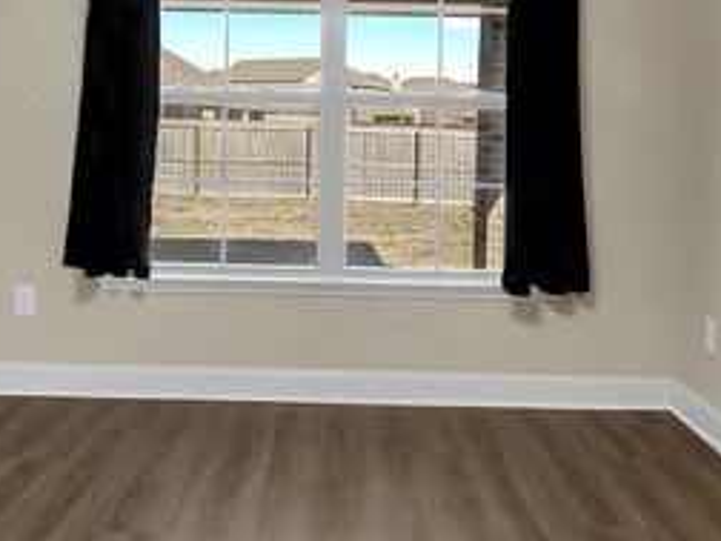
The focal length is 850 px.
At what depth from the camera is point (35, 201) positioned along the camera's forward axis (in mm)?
3562

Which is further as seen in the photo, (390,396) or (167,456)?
(390,396)

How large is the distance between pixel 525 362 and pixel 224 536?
1686mm

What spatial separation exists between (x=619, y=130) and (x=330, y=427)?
1722 millimetres

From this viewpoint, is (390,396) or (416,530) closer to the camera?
(416,530)

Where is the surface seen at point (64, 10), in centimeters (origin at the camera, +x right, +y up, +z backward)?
(-126, 110, -343)

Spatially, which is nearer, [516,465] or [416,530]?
[416,530]

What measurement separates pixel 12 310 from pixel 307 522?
1.75m

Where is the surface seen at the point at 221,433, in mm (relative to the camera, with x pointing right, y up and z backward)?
(-536, -600, -3327)

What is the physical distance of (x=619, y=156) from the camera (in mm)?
3641

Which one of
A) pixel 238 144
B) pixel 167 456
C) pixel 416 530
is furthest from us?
pixel 238 144

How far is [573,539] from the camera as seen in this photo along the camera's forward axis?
2.61m

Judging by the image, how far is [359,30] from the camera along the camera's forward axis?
3.60 metres

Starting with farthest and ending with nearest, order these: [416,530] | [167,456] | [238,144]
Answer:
1. [238,144]
2. [167,456]
3. [416,530]

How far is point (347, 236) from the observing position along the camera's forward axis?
12.3 feet

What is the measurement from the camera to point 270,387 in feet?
12.2

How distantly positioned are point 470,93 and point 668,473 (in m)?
1.67

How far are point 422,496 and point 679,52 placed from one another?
213 cm

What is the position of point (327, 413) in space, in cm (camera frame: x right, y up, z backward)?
(-15, -57, -360)

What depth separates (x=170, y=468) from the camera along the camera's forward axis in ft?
9.83

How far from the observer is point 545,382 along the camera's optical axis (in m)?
3.77

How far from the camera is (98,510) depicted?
2664mm

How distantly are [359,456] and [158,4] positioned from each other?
1.95m
